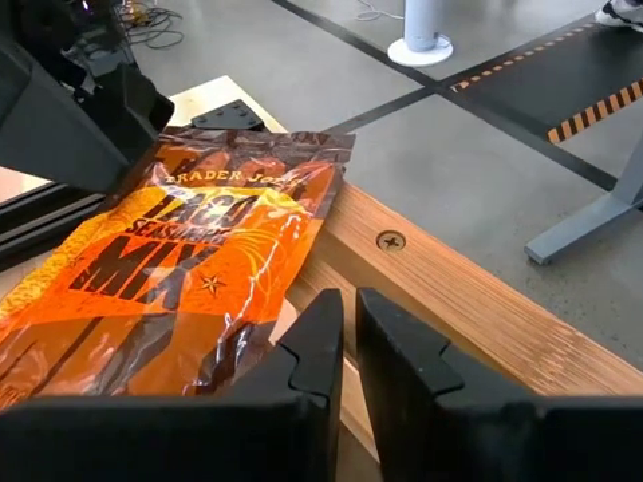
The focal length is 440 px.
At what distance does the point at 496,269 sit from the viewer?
120.4 cm

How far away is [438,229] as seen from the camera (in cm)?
131.8

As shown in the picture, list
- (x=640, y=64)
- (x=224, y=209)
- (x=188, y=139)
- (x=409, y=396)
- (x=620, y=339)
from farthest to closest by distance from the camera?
(x=640, y=64), (x=620, y=339), (x=188, y=139), (x=224, y=209), (x=409, y=396)

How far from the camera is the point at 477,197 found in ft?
4.554

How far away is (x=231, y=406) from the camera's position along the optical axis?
34mm

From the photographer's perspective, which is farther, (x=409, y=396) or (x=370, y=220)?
(x=370, y=220)

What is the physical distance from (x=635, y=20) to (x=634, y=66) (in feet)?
1.356

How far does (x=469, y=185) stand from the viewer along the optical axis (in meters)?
1.428

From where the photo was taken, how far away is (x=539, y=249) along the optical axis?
117.7 cm

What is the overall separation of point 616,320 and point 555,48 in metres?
1.409

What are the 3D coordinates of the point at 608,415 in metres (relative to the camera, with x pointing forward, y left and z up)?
(0.035, -0.023, -0.014)

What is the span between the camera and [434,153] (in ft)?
5.094

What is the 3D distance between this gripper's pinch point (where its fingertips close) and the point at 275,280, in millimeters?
22

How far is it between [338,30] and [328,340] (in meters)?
2.514

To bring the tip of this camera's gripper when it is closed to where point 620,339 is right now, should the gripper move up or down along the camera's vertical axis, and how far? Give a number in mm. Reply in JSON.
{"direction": "down", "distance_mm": 216}

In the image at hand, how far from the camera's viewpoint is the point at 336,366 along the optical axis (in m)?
0.071

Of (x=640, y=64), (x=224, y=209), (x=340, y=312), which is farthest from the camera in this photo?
(x=640, y=64)

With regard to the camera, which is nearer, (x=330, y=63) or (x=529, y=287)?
(x=529, y=287)

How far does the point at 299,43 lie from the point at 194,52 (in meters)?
0.569

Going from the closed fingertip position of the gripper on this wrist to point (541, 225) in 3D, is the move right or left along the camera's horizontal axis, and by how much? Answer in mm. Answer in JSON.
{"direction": "right", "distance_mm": 639}

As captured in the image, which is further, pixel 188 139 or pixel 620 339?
pixel 620 339

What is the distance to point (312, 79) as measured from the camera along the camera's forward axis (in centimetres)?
199.3

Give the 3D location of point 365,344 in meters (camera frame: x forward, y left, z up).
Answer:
(0.095, -0.009, -0.023)

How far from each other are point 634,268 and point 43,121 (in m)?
1.386

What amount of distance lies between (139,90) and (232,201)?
3.31 inches

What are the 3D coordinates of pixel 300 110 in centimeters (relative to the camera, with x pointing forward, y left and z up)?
(183.3, 8.9, 55.3)

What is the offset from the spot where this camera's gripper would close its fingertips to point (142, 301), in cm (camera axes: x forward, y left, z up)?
(0.3, 5.4, 0.2)
